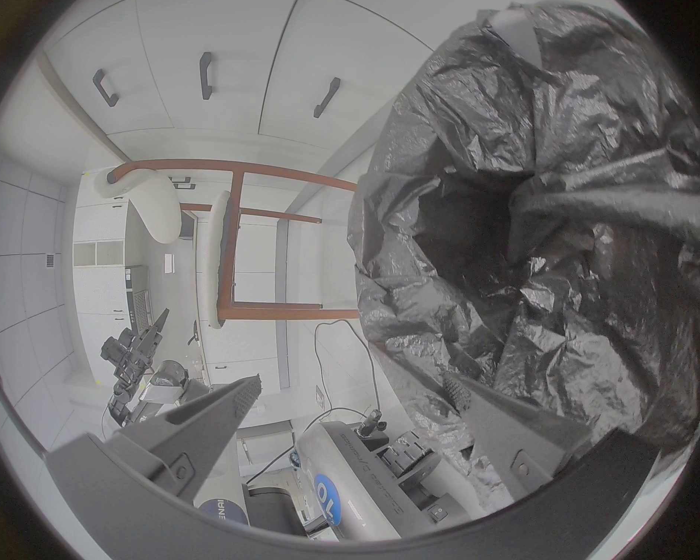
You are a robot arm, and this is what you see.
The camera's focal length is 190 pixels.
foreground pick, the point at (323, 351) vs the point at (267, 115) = point at (267, 115)
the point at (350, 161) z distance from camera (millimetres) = 644
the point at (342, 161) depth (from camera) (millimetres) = 641
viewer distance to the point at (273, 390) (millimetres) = 1678
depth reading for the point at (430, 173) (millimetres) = 103
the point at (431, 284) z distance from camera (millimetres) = 105
